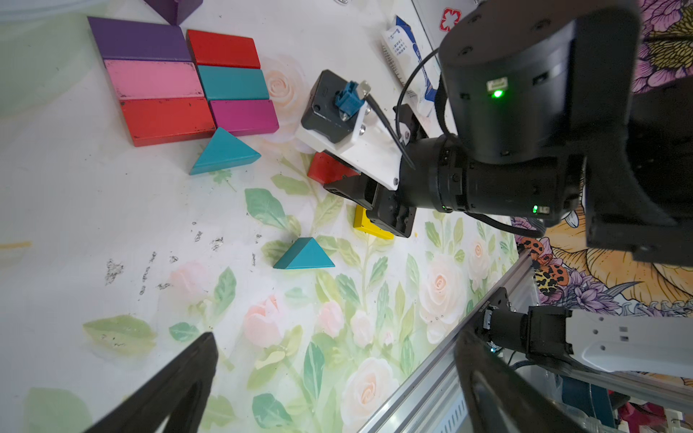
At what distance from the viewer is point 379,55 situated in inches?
15.26

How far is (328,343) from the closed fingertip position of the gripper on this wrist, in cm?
19.9

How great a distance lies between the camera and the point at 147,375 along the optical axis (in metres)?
0.18

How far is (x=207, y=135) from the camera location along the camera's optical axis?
21.9 centimetres

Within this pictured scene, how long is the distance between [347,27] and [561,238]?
2.237ft

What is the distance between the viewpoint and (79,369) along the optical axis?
0.530ft

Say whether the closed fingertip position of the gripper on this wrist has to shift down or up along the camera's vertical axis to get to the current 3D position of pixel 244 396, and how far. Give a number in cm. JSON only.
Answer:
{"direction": "down", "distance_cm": 10.5}

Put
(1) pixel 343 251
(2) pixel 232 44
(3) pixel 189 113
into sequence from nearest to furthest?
(3) pixel 189 113 < (2) pixel 232 44 < (1) pixel 343 251

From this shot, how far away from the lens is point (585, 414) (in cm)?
54.0

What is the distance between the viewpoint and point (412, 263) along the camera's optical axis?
37.2 centimetres

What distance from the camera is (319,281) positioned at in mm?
275

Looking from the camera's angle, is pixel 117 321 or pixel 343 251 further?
pixel 343 251

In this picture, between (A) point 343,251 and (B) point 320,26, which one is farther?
(B) point 320,26

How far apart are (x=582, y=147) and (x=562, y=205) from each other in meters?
0.04

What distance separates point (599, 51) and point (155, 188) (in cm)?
27.7

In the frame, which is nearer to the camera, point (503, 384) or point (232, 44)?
point (503, 384)

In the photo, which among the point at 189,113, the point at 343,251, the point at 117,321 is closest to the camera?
the point at 117,321

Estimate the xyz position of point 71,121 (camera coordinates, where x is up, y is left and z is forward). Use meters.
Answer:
(0.059, 0.192, 0.174)

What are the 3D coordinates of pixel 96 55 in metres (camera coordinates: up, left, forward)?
(0.111, 0.187, 0.186)

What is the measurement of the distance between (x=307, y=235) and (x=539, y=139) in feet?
0.69

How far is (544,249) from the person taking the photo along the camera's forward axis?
0.64m

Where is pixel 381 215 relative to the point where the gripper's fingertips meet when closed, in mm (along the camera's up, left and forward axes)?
(46, -37, 117)

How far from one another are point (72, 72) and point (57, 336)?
17.3cm

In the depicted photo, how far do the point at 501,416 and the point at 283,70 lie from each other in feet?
1.04

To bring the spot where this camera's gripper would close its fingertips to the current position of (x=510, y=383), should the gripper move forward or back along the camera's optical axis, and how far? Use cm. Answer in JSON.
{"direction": "back", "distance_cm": 2.7}

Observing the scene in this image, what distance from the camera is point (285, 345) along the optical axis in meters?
0.24

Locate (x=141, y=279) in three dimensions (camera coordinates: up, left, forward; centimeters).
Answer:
(-5.0, 15.1, 18.6)
